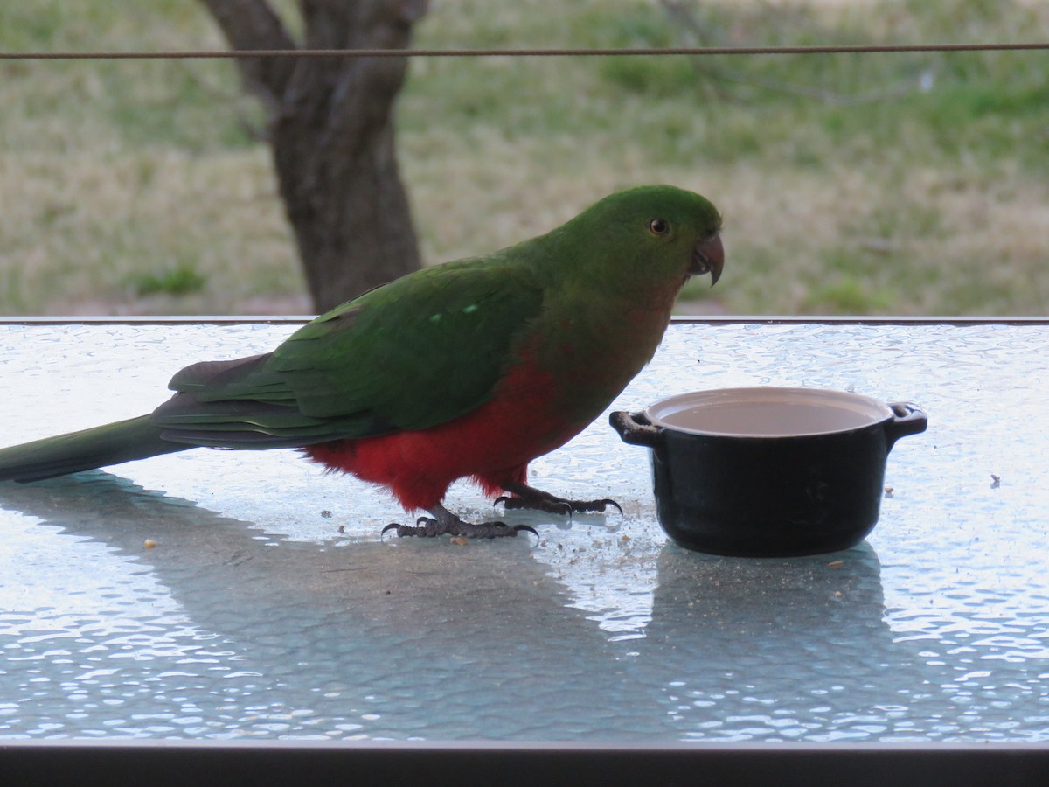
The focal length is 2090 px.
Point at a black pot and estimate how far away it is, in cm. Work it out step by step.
Pixel: (770, 466)
Opposite edges: (654, 469), (924, 428)
Apparent size = √((924 − 654)² + (469 − 428)²) = 273 px
True size ≈ 11.7 cm
Distance = focal length × true size ÷ apparent size = 2090 × 11.7 ÷ 273 = 89.6 cm
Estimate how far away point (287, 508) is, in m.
0.991
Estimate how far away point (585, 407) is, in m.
0.972
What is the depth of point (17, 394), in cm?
114.4
